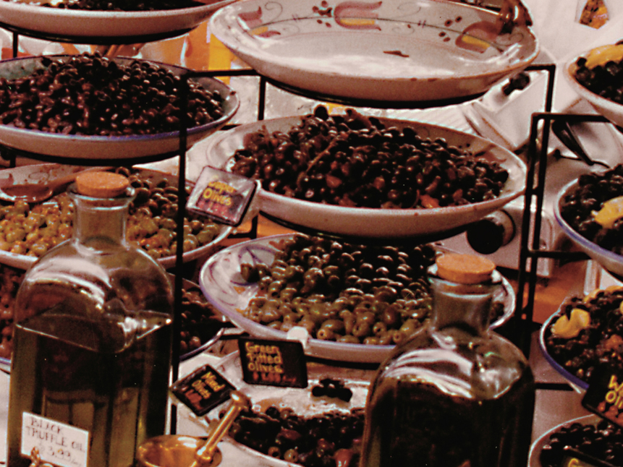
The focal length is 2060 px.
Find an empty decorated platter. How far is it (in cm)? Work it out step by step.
Pixel: (375, 47)
Edge pixels: (213, 35), (535, 56)
Size in pixels = √((535 − 213)² + (56 − 35)²) = 323 px
Actual size ≈ 33.9 cm
Depth = focal length × actual size ÷ size in pixels = 2060 × 33.9 ÷ 323 = 216.2 cm
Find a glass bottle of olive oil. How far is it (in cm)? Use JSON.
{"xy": [90, 362], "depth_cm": 203.1}
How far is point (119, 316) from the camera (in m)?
2.027
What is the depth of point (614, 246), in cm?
196.0
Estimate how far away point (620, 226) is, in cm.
197.1
